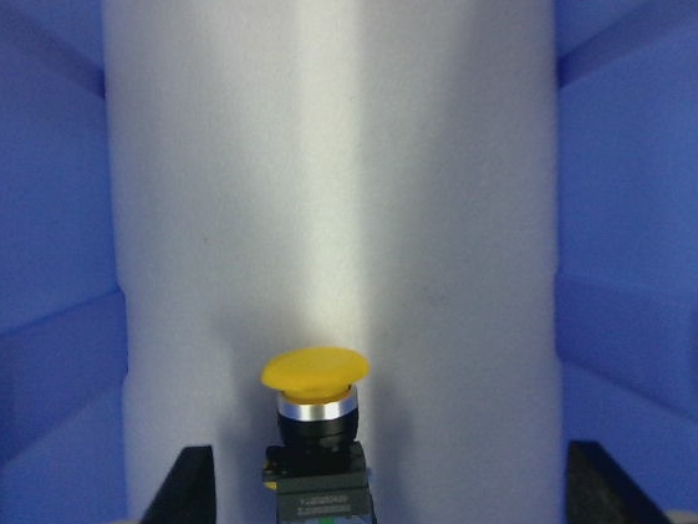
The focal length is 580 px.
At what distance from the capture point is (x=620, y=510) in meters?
0.118

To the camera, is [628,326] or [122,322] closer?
[628,326]

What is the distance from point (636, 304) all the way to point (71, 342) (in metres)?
0.214

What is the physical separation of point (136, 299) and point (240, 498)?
0.099 m

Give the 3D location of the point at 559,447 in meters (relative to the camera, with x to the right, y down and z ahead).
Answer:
(0.096, 0.085, 0.267)

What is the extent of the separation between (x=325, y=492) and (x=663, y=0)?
0.209 metres

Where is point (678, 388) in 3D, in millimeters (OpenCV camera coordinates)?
(115, 44, 203)

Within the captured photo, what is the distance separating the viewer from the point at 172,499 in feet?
0.394

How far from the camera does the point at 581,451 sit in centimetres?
13.9

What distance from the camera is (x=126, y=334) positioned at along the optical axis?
0.260 m

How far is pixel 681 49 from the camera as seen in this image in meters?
0.192

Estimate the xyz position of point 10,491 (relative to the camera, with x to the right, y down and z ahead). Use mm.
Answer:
(-107, 73, 183)

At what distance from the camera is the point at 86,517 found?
0.229 m

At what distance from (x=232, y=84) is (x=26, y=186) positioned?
0.099 meters

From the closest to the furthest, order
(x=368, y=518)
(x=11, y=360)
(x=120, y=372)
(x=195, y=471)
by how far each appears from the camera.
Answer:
(x=195, y=471)
(x=11, y=360)
(x=368, y=518)
(x=120, y=372)

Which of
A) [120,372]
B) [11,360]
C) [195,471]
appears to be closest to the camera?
[195,471]

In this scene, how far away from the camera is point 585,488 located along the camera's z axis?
0.446 ft

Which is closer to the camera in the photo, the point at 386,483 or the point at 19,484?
the point at 19,484

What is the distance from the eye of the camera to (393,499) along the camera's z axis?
0.265m

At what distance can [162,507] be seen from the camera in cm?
11.7

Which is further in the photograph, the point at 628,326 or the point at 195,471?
the point at 628,326

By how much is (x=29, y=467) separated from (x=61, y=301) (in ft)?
0.192

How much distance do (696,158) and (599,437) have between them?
119mm
